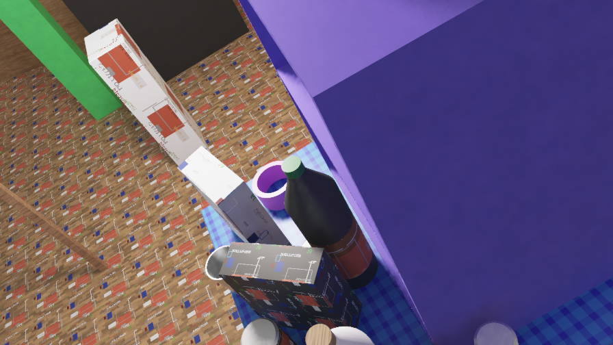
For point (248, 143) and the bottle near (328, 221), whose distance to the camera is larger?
point (248, 143)
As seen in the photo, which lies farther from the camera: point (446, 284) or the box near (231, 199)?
box near (231, 199)
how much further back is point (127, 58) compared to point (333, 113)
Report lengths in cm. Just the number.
193.5
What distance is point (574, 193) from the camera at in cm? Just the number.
58.5
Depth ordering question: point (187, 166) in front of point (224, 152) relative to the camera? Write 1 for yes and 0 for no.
1
